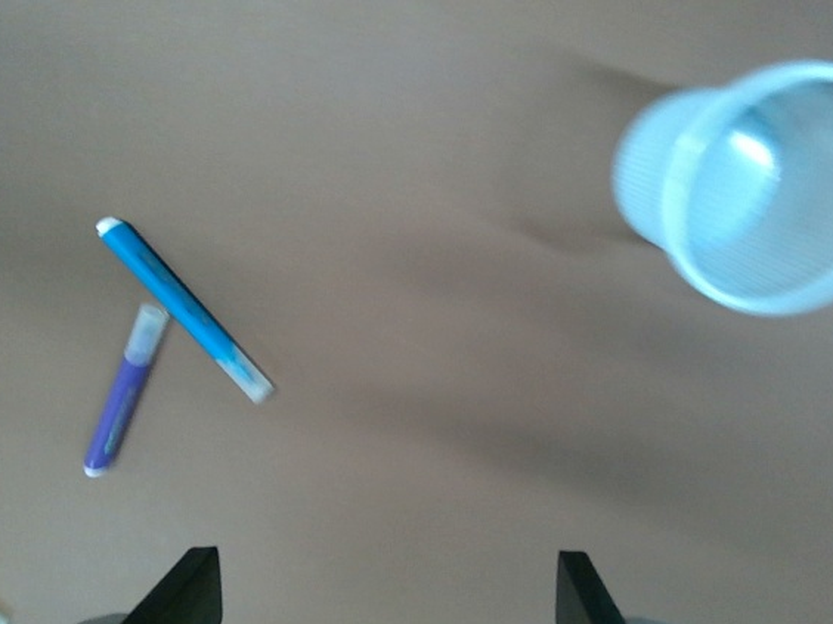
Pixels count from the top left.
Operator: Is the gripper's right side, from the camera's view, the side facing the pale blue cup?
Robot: yes
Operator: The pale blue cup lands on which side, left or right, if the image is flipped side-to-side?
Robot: left
